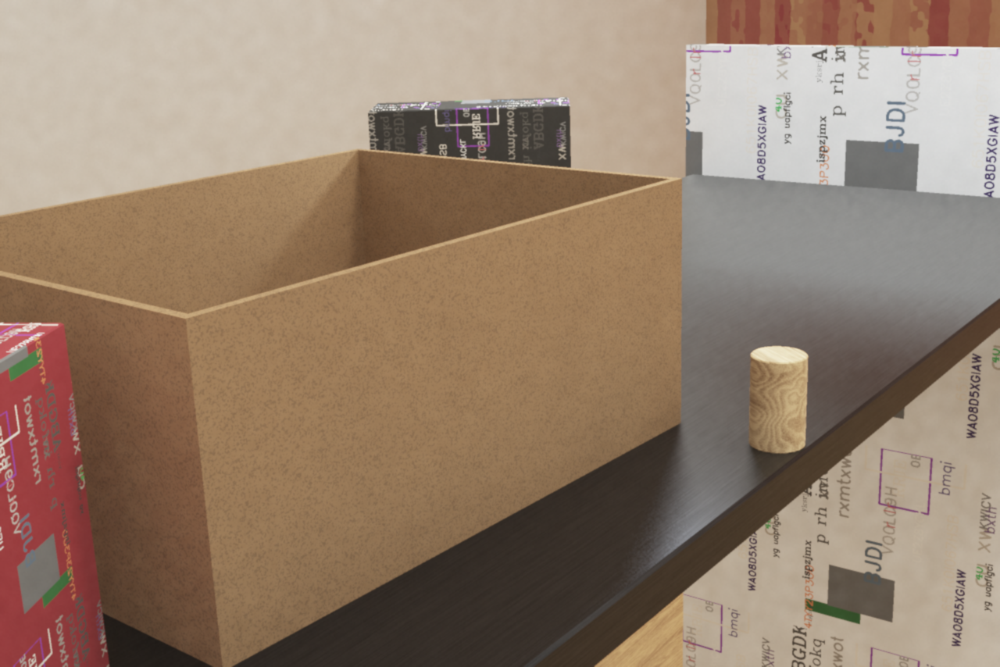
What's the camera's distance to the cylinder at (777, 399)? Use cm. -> 82.7
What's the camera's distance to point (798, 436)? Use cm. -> 83.7
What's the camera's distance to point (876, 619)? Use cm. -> 187.8
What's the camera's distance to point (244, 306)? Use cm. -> 58.0
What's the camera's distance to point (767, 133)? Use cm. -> 179.2
